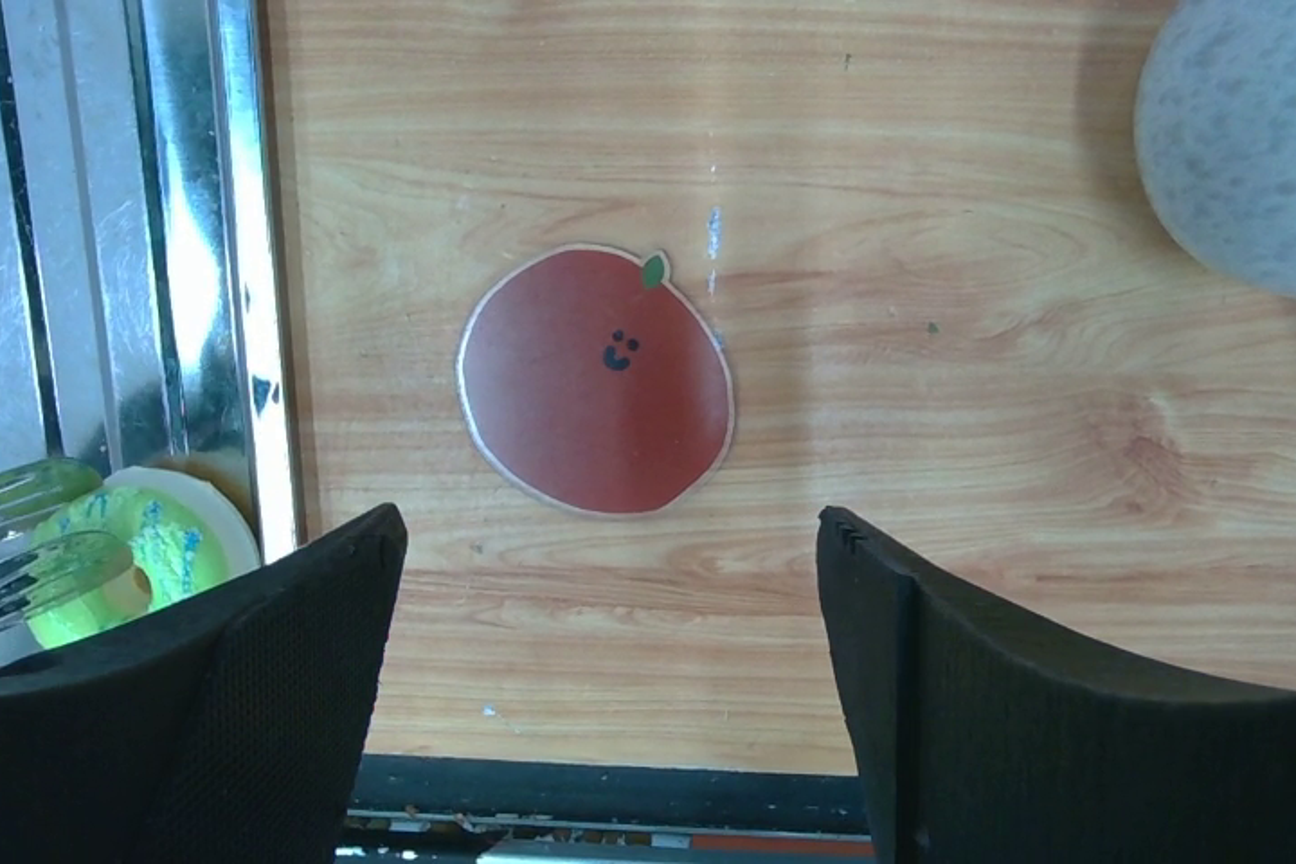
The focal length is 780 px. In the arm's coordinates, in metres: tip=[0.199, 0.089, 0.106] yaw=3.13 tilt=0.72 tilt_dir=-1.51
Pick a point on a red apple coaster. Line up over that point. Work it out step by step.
Red apple coaster: pixel (594, 369)
Going straight down, the gripper lands at: (644, 444)
Error right in the image: about -0.016 m
Error up in the image: about 0.024 m
Image right, in the arm's axes = (cos(yaw), sin(yaw)) = (cos(3.13), sin(3.13)) = (-1.000, 0.012)
Image up, in the arm's axes = (-sin(yaw), cos(yaw)) = (-0.012, -1.000)
Move = error right * image right + error up * image up = -0.016 * (-1.000, 0.012) + 0.024 * (-0.012, -1.000) = (0.016, -0.024) m
New position = tip + move = (0.199, 0.089) + (0.016, -0.024) = (0.215, 0.065) m
Distance to move = sqrt(0.016^2 + (-0.024)^2) = 0.029 m
Lined up before moving (within 0.02 m)? 0.029 >= 0.02, so no
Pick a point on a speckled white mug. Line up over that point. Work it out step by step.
Speckled white mug: pixel (1277, 76)
Going straight down, the gripper lands at: (644, 444)
Error right in the image: about 0.130 m
Error up in the image: about 0.089 m
Image right, in the arm's axes = (cos(yaw), sin(yaw)) = (cos(3.13), sin(3.13)) = (-1.000, 0.012)
Image up, in the arm's axes = (-sin(yaw), cos(yaw)) = (-0.012, -1.000)
Move = error right * image right + error up * image up = 0.130 * (-1.000, 0.012) + 0.089 * (-0.012, -1.000) = (-0.131, -0.087) m
New position = tip + move = (0.199, 0.089) + (-0.131, -0.087) = (0.068, 0.002) m
Distance to move = sqrt((-0.131)^2 + (-0.087)^2) = 0.157 m
Lined up before moving (within 0.02 m)? 0.157 >= 0.02, so no
